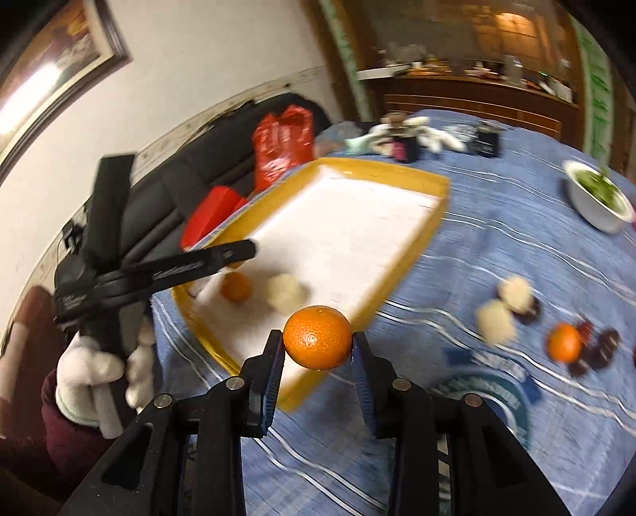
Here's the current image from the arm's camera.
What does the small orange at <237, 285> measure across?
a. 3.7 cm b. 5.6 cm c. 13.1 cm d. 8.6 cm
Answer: a
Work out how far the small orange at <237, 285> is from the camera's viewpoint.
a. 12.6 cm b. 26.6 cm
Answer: b
